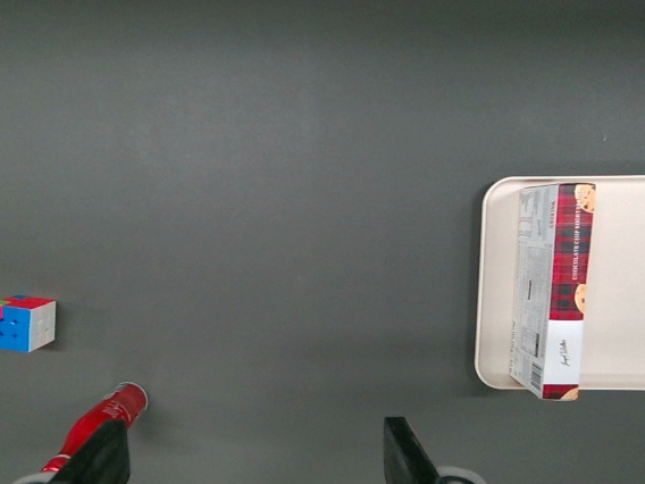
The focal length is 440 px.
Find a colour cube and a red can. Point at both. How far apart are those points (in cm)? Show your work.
Colour cube: at (21, 324), depth ≈ 53.5 cm
Red can: at (106, 411), depth ≈ 50.4 cm
Difference in the image plane ≈ 15.2 cm
Depth difference = 53.5 − 50.4 = 3.1 cm
Straight-line distance = √(difference in the image plane² + depth difference²) = √(15.2² + 3.1²) = 15.5 cm
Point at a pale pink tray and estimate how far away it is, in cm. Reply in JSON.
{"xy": [617, 285], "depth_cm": 54.6}
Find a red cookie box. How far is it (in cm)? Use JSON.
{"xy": [553, 290], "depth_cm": 47.0}
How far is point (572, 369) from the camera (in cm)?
47.6
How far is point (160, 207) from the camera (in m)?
0.560
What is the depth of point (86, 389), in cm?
59.8
